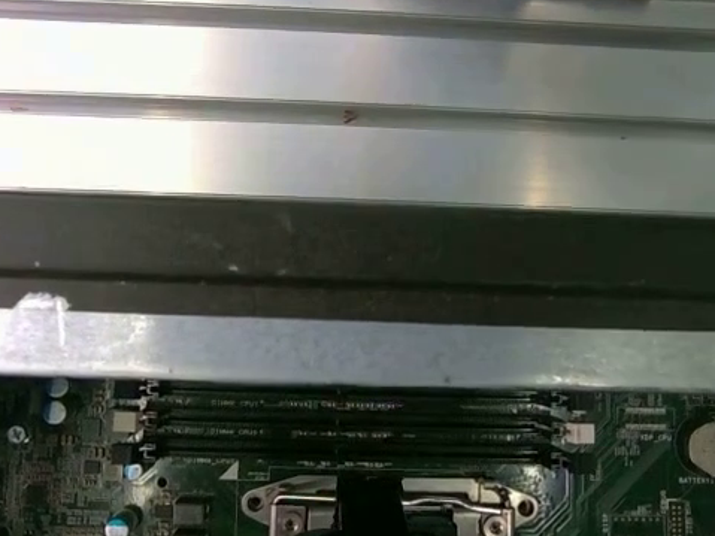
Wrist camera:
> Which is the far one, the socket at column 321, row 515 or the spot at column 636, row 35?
The spot at column 636, row 35
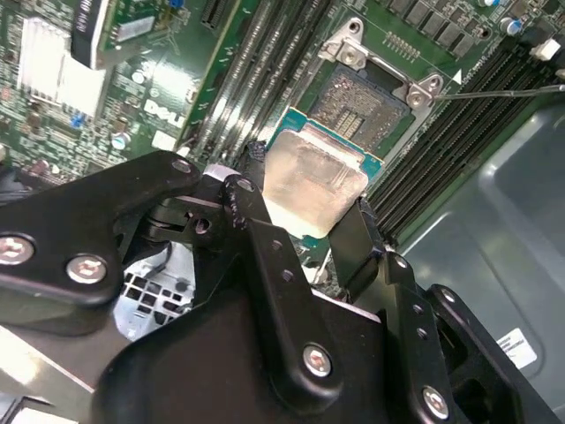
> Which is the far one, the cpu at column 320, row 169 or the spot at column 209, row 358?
The cpu at column 320, row 169
